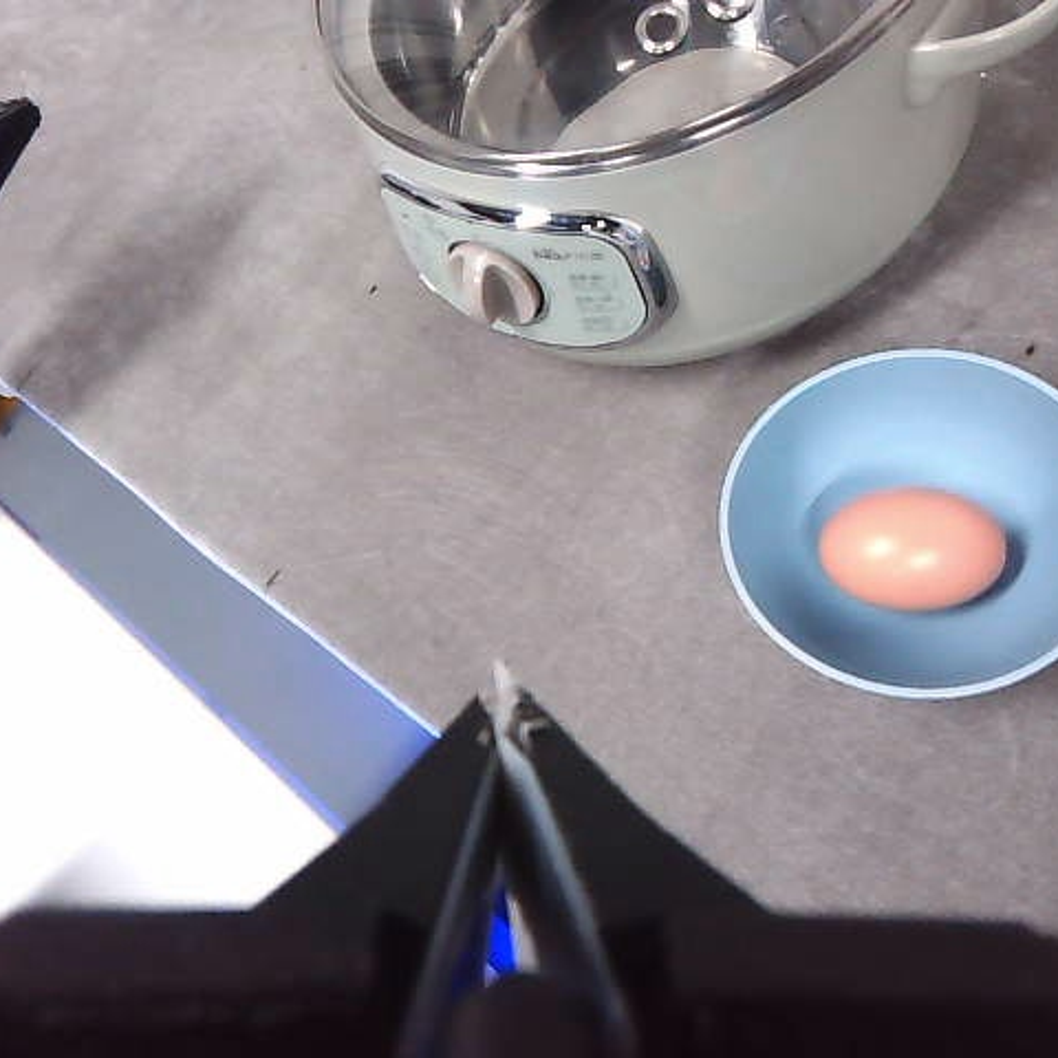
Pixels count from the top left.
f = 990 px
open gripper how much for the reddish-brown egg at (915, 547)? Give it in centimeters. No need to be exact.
Around 4 cm, I'd say.
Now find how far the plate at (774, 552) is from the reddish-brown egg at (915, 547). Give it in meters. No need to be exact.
It comes to 0.05 m.
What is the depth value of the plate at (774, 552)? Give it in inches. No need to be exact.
I'd say 14 in.
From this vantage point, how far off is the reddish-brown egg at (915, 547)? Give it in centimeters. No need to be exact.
Somewhere near 33 cm.
